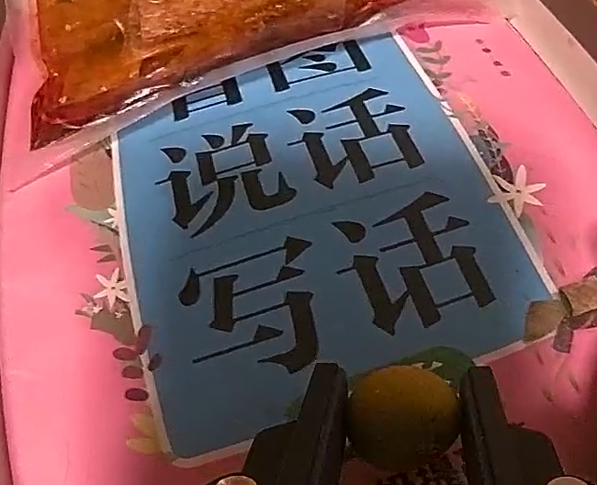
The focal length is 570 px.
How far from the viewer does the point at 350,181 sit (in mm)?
173

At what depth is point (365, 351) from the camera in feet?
0.474

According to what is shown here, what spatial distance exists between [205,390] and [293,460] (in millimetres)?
59

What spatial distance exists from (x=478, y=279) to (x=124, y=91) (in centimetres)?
13.4

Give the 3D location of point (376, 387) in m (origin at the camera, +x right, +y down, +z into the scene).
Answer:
(0.015, 0.030, 0.113)

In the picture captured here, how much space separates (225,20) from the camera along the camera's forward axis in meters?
0.183

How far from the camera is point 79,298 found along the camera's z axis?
161mm

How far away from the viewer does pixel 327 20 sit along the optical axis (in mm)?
196

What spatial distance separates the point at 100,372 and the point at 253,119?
9.7cm

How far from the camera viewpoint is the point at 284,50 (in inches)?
7.87

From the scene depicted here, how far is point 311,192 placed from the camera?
6.77 inches

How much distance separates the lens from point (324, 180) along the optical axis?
17.4 cm

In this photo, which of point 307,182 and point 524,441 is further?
point 307,182

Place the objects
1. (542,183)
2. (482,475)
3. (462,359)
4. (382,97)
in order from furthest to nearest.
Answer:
1. (382,97)
2. (542,183)
3. (462,359)
4. (482,475)

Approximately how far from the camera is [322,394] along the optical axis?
0.354 ft

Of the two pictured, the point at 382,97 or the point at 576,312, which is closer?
the point at 576,312

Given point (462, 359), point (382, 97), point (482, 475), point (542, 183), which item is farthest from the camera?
point (382, 97)

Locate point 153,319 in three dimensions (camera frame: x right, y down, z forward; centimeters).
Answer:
(-4.1, 2.1, 15.5)

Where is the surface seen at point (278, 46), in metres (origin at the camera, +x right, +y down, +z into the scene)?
(-0.009, -0.071, 0.198)

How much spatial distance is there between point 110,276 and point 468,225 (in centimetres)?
10.8

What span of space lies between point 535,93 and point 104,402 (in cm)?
17.5

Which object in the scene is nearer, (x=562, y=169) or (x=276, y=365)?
(x=276, y=365)

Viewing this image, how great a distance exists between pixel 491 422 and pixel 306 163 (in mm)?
107
